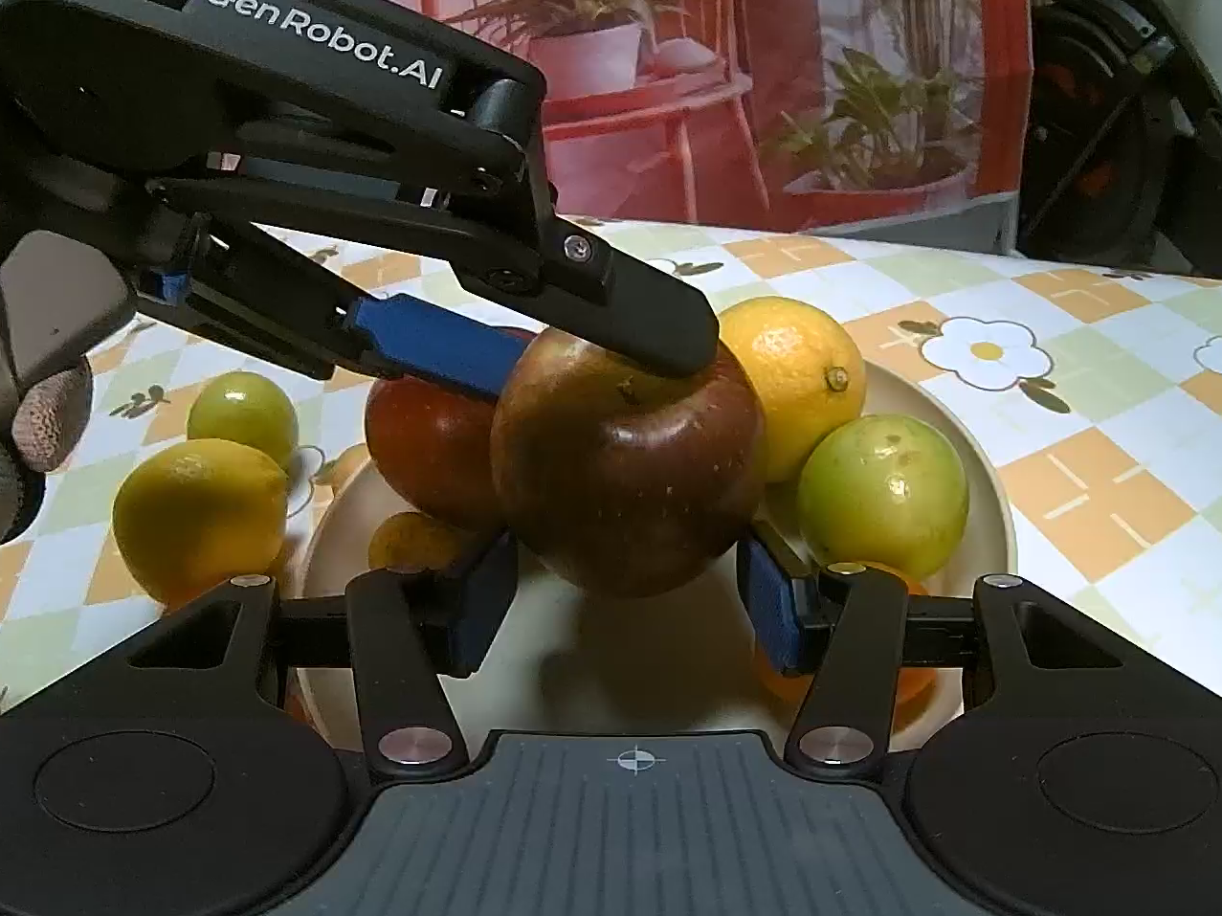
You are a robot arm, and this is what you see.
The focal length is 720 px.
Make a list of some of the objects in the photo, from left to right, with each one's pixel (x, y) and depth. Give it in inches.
1. yellow lemon: [197, 515], 7.5 in
2. green lime: [246, 408], 9.5 in
3. yellow lemon: [411, 540], 7.4 in
4. round plate: [564, 659], 7.0 in
5. yellow lemon: [807, 373], 7.1 in
6. green lime: [892, 492], 6.1 in

